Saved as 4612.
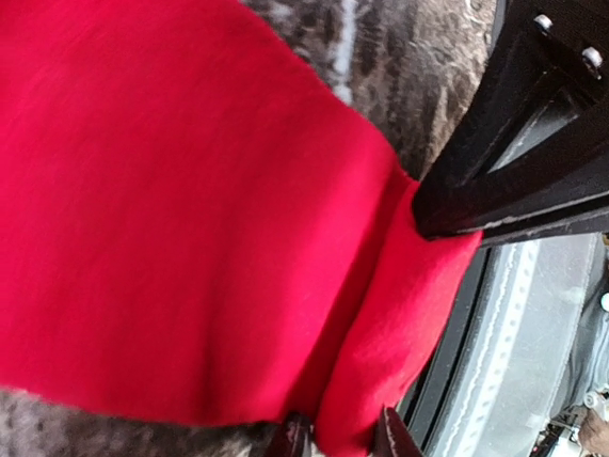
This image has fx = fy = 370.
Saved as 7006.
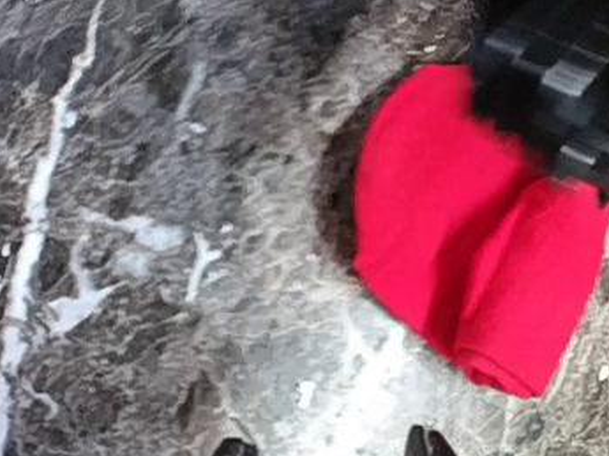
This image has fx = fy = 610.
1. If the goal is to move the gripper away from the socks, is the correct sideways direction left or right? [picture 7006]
left
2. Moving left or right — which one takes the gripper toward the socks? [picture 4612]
left
